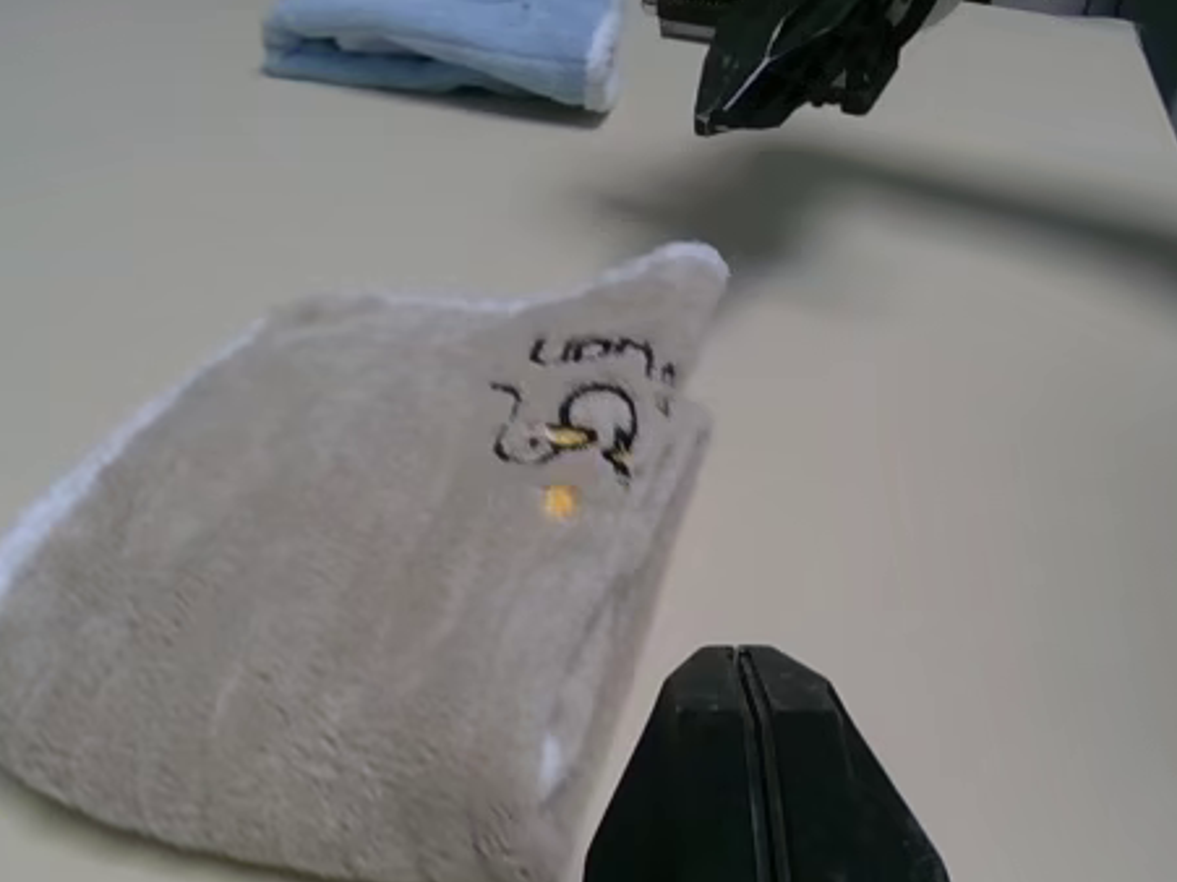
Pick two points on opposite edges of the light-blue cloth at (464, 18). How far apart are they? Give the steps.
True size ≈ 15.1 cm
Endpoints: (279, 6), (617, 28)
Size in pixels = √((617 − 279)² + (28 − 6)²) = 339 px
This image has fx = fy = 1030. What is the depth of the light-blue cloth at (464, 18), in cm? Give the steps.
Depth = focal length × true size / size in pixels = 1030 × 15.1 / 339 = 45.9 cm
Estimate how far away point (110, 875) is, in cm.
17.8
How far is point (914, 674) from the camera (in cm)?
23.4
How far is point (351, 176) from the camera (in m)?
0.39
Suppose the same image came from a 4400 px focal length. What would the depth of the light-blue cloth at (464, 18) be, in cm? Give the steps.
Depth = focal length × true size / size in pixels = 4400 × 15.1 / 339 = 196.0 cm
